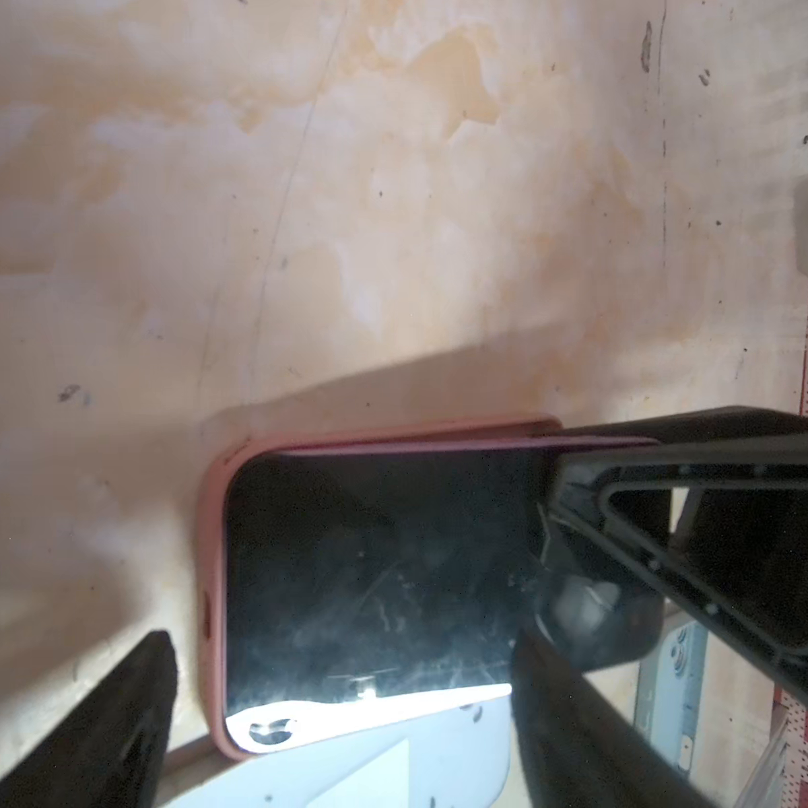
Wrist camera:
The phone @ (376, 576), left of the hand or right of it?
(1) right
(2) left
(1) right
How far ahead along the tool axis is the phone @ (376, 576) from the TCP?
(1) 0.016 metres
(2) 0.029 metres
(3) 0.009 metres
(2) 0.029 metres
